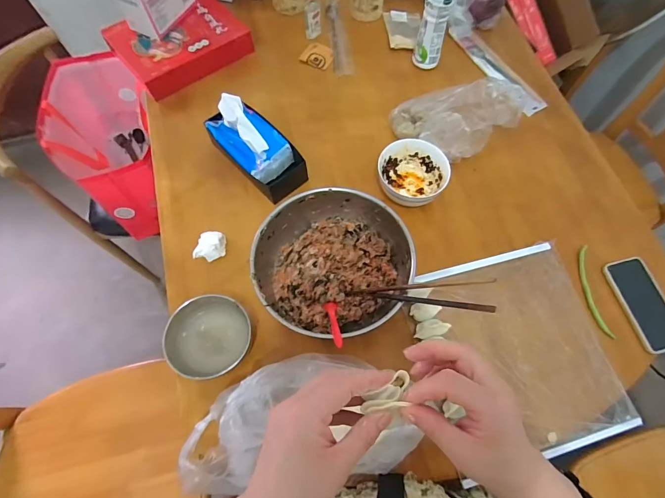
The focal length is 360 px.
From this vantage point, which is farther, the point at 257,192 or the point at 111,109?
the point at 111,109

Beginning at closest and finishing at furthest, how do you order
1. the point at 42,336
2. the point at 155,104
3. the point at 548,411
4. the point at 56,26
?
the point at 548,411 → the point at 155,104 → the point at 56,26 → the point at 42,336

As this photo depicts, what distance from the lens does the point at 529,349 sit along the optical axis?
0.530 meters

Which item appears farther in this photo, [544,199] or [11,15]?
[11,15]

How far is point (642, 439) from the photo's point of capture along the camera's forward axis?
0.803m

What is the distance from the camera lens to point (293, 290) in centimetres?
56.0

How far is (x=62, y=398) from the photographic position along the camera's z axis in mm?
833

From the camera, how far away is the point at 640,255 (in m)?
0.613

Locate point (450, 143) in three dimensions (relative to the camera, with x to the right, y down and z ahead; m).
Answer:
(0.230, -0.199, 0.679)

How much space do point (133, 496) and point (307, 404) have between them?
781 millimetres

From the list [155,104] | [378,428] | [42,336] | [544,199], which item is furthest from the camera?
[42,336]

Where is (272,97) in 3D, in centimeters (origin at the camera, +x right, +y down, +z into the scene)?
(-11.7, -30.5, 76.8)

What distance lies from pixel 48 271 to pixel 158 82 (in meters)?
1.074

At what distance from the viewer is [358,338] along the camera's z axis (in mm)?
555

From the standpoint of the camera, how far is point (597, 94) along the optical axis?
1328 millimetres

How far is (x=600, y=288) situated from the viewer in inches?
22.74

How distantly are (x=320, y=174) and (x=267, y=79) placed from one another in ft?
0.862

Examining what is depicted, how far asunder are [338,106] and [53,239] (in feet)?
4.250

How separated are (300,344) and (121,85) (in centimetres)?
93.2

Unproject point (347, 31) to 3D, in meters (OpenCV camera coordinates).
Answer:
(0.042, -0.495, 0.855)

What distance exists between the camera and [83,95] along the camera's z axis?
3.379ft

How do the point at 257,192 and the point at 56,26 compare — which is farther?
the point at 56,26

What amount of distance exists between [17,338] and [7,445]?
0.668 m
